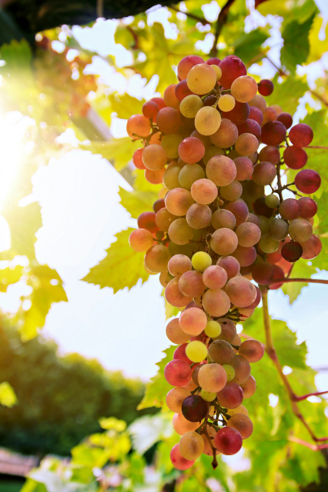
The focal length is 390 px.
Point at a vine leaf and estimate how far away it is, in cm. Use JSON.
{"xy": [118, 265], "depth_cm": 28.6}
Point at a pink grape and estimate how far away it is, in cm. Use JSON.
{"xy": [231, 70], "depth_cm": 21.0}
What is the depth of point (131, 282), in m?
0.290
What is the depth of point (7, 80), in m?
0.382
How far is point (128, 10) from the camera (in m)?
0.379
